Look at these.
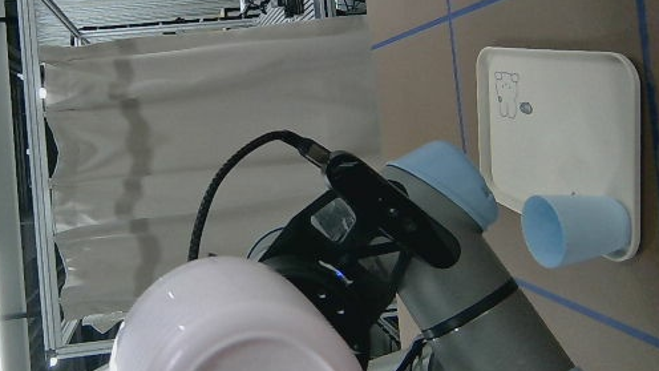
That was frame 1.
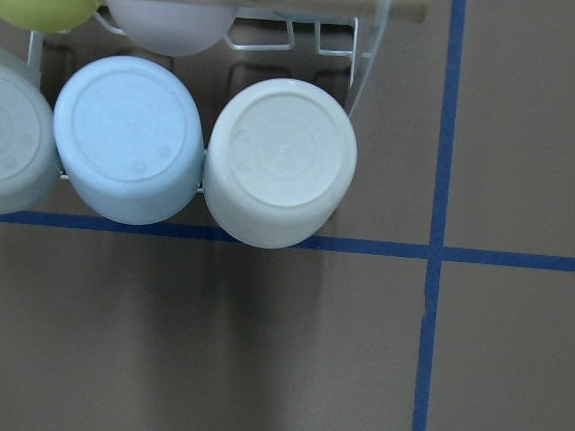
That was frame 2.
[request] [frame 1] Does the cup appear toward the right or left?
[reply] Right
